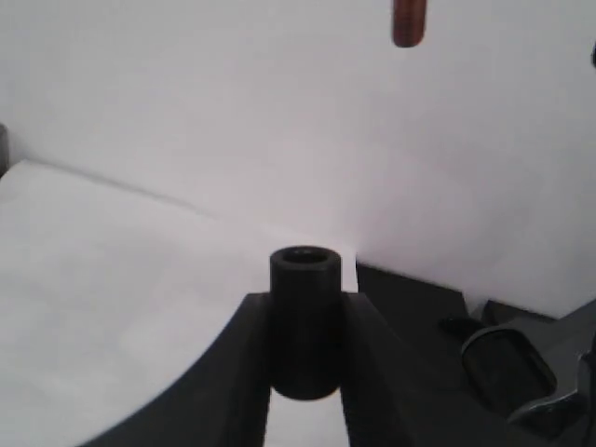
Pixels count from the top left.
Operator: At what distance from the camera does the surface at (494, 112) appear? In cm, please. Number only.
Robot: 60.3
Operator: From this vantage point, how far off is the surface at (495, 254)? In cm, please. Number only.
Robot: 71.2
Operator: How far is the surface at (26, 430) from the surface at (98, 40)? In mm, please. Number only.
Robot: 467
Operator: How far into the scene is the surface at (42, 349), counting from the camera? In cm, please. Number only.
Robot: 50.1
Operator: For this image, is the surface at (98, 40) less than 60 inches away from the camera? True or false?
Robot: True
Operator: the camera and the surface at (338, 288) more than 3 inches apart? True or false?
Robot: True
